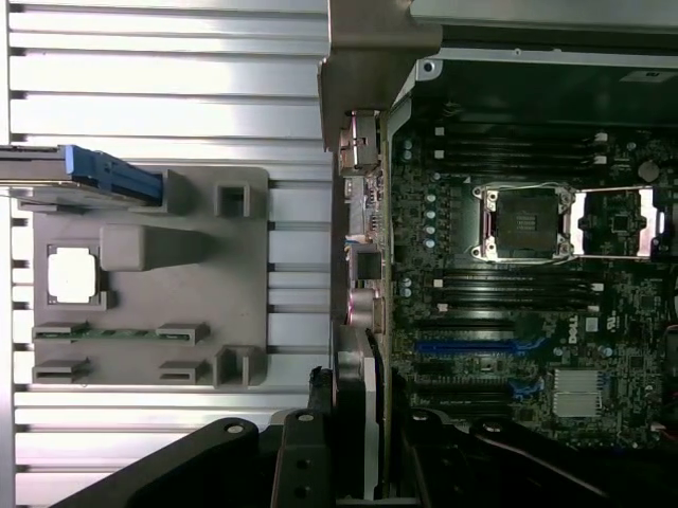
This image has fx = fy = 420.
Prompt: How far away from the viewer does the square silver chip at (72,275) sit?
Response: About 373 millimetres from the camera.

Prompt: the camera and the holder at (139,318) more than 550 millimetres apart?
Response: no

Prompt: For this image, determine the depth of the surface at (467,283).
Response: Its depth is about 384 millimetres.

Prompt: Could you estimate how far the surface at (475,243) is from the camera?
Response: About 383 millimetres.

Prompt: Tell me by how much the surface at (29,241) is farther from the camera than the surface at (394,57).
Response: 294 millimetres.

